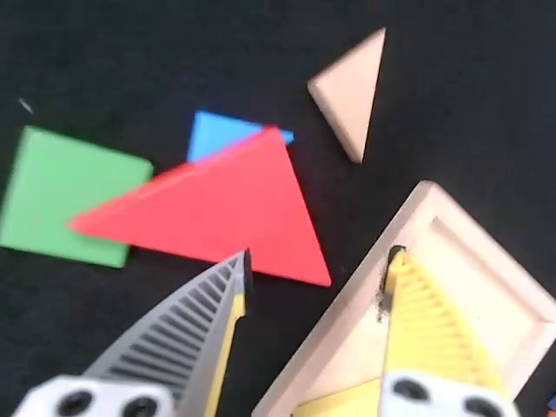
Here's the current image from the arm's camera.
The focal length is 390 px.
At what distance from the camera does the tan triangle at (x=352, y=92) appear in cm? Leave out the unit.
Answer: 14.3
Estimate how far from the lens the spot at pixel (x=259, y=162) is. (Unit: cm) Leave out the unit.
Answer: 12.7
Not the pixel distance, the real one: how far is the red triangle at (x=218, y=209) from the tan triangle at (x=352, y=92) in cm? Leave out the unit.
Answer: 6.5
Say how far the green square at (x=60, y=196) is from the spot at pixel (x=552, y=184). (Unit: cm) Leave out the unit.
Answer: 20.4
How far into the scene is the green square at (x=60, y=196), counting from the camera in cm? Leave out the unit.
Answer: 11.5
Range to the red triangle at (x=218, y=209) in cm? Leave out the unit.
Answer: 12.7
